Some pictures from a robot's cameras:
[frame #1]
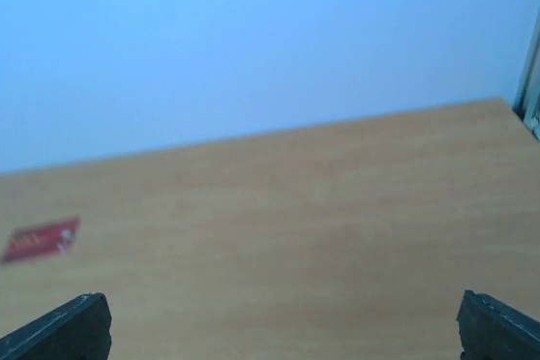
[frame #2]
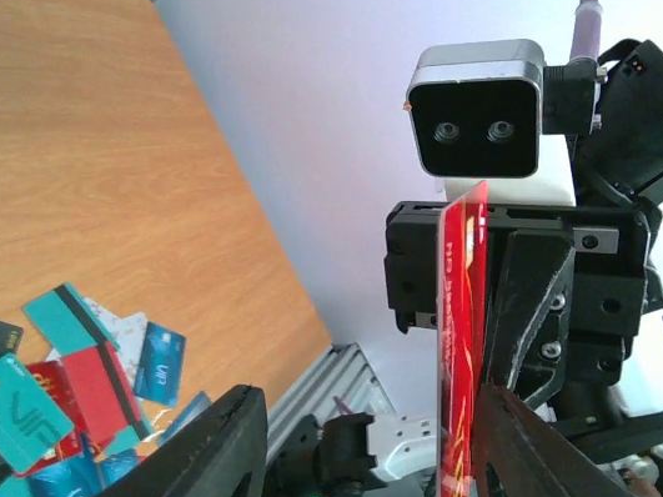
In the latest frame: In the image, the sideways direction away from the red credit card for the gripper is left.
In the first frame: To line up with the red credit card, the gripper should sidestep left.
